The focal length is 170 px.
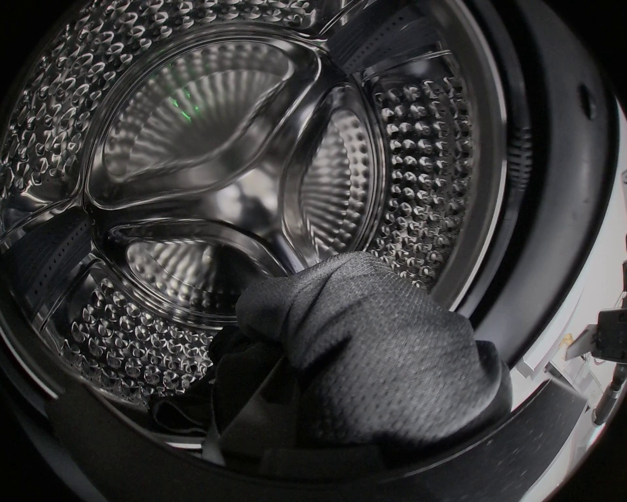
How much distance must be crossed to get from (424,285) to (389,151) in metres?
0.25

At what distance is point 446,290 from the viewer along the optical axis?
9.39 inches

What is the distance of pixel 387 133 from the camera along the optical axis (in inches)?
9.68

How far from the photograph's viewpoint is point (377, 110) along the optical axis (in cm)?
22.8

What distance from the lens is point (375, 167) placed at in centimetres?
29.1

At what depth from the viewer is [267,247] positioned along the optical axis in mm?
250

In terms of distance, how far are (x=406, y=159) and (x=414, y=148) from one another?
2.6 cm

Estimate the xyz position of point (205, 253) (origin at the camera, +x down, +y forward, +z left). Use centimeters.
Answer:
(0.5, 22.2, 15.8)

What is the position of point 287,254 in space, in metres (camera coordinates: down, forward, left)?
(0.006, 0.269, 0.041)

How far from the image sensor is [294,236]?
0.865 ft

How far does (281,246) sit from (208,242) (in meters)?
0.11

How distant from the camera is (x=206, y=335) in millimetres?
238

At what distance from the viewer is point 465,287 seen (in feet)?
0.70
